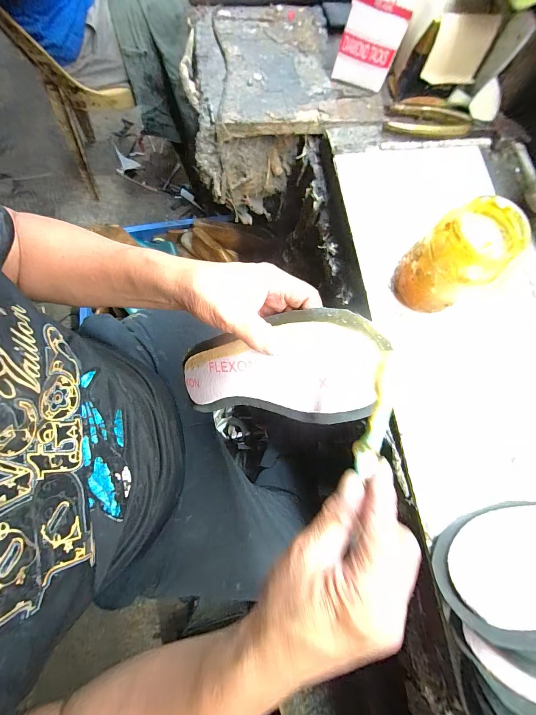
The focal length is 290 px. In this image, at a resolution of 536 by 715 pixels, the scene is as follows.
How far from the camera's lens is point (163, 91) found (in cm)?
78.4

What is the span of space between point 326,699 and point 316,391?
599 millimetres

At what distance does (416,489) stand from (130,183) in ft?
4.49

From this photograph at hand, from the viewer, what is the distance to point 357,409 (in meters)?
0.26

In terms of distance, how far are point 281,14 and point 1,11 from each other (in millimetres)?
624

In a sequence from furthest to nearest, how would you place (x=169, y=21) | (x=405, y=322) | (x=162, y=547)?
1. (x=169, y=21)
2. (x=162, y=547)
3. (x=405, y=322)

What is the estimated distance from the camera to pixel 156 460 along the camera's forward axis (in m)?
0.32

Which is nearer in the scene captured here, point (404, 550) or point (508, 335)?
point (404, 550)

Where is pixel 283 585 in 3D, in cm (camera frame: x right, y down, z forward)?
(1.0, 14.8, 19.3)

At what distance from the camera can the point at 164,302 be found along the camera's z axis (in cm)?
29.2

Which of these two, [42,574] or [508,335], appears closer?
[42,574]

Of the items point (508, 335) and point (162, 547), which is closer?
point (508, 335)

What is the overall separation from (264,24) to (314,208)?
11.75 inches

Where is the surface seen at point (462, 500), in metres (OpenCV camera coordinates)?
(0.199, 0.145, 0.307)

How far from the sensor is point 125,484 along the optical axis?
0.947 ft

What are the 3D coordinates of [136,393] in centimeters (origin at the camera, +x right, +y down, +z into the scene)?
(-15.6, 4.2, 34.2)

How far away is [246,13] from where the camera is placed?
0.45 meters

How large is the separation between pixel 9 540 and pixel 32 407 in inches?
3.43

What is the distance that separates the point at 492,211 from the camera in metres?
0.27

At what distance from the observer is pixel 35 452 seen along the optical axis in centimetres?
22.1

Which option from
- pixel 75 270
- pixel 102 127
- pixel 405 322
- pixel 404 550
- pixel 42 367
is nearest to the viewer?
pixel 404 550

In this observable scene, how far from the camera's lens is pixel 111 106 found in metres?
0.79

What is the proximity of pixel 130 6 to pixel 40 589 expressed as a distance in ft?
3.53
